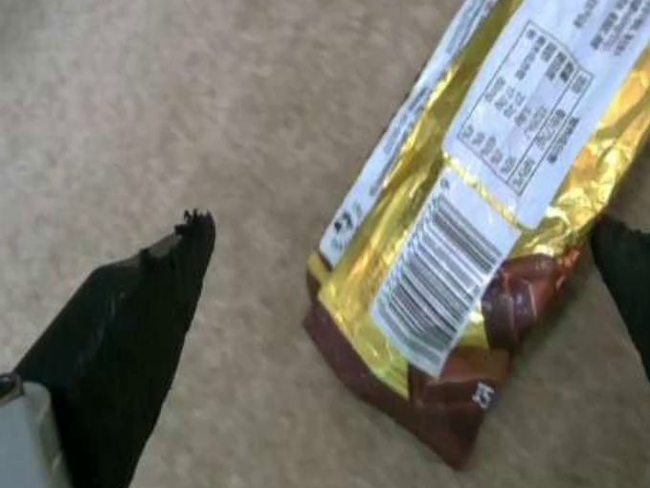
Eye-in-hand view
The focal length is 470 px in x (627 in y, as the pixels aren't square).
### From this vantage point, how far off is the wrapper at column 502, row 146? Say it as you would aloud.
five inches

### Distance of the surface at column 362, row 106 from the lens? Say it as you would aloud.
seven inches

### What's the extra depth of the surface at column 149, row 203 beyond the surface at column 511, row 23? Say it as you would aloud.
four inches

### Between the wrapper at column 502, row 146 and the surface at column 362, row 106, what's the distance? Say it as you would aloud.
three inches

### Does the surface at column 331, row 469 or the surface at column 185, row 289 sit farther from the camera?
the surface at column 331, row 469

